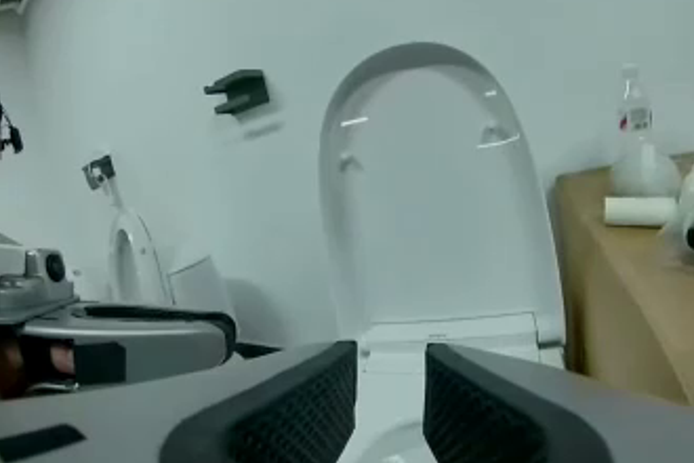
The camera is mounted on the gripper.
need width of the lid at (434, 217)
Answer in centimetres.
37
